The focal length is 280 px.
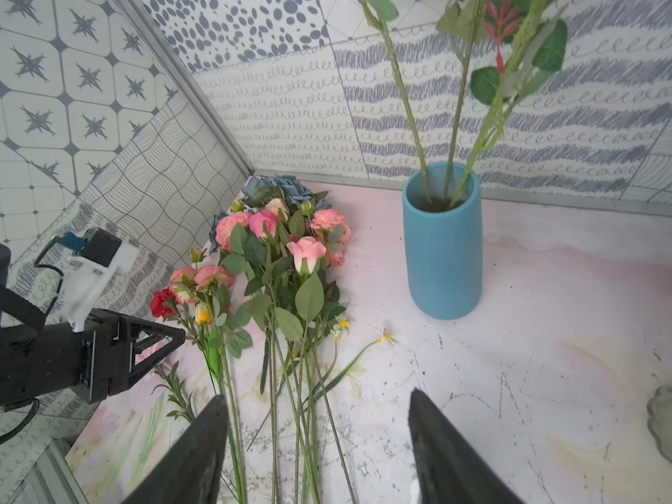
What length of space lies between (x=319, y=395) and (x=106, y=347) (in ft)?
0.942

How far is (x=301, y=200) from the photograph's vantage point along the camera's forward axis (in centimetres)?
54.6

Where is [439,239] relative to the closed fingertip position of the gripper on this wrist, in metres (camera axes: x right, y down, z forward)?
(0.109, -0.061, 0.196)

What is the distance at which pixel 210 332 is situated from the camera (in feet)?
1.797

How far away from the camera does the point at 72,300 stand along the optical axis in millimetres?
251

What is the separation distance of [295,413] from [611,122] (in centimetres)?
55.3

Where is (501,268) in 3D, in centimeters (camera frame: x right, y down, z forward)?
(24.7, 2.3, 44.7)

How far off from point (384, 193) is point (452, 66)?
242 mm

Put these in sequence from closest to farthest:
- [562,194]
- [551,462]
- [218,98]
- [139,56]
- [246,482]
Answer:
[551,462], [246,482], [562,194], [139,56], [218,98]

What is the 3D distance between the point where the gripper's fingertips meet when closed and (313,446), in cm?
36.1

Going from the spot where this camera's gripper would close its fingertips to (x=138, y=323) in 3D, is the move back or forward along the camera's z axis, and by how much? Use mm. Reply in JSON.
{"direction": "forward", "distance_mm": 177}

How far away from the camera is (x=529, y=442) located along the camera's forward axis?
0.339 meters

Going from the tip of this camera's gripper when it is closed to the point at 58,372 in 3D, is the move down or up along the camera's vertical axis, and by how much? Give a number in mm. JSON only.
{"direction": "down", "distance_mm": 49}

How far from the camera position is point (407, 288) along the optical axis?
1.563ft

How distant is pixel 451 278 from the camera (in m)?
0.340

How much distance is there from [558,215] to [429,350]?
28.3cm

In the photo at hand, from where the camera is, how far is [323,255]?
46.7 centimetres

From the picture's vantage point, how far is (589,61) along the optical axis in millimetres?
342

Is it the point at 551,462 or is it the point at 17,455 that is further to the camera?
the point at 17,455

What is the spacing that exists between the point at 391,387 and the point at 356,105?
442 mm

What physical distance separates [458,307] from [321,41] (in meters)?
0.430

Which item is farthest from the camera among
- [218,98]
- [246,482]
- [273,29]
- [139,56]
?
[218,98]

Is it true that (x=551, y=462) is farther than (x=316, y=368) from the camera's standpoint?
No

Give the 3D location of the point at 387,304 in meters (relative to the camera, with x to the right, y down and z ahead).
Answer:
(0.081, 0.080, 0.473)

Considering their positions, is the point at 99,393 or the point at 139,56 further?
the point at 139,56

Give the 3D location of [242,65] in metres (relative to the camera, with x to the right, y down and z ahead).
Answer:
(-0.187, -0.346, 0.541)

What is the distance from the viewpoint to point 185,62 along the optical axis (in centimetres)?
59.5
